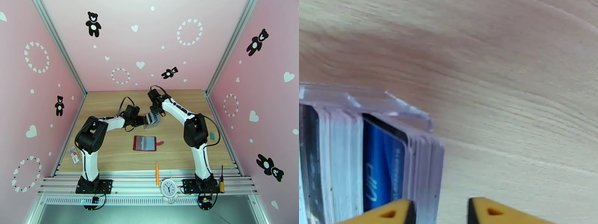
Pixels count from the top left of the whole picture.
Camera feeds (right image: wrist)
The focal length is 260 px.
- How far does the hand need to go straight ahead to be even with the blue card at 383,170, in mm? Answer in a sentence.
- Projected onto the approach axis, the distance from the fingertips to the blue card at 383,170 comes to 21 mm.
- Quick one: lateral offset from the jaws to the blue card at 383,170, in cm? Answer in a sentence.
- Lining my fingers up with the blue card at 383,170 takes a sideways move of 2.6 cm left.
